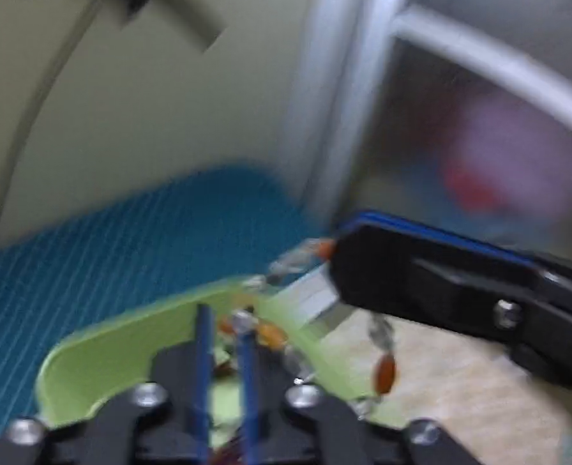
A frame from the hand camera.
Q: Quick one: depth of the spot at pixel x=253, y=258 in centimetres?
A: 37.4cm
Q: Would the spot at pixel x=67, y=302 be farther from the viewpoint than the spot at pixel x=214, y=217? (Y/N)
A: N
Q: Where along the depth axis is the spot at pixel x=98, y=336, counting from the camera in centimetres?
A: 20.3cm
